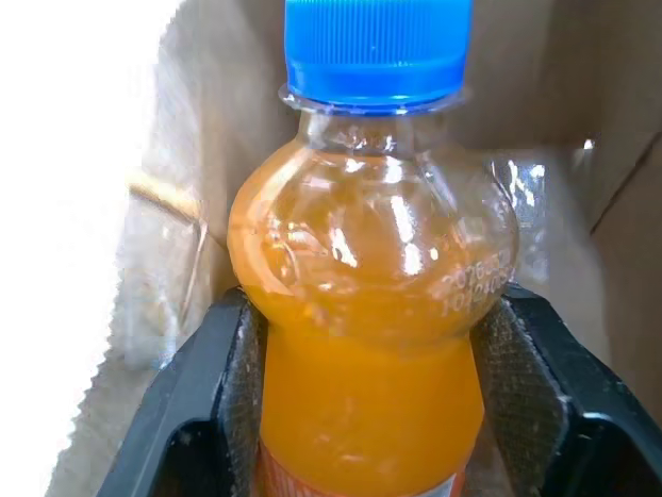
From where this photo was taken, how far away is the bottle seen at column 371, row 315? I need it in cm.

approx. 7.3 centimeters

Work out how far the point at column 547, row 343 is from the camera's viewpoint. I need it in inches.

approx. 2.7 inches

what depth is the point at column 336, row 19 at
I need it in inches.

approx. 2.4 inches

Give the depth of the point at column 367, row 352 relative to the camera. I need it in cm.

approx. 7.8 centimeters

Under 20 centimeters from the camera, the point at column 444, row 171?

yes

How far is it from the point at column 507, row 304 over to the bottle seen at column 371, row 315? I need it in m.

approx. 0.027 meters

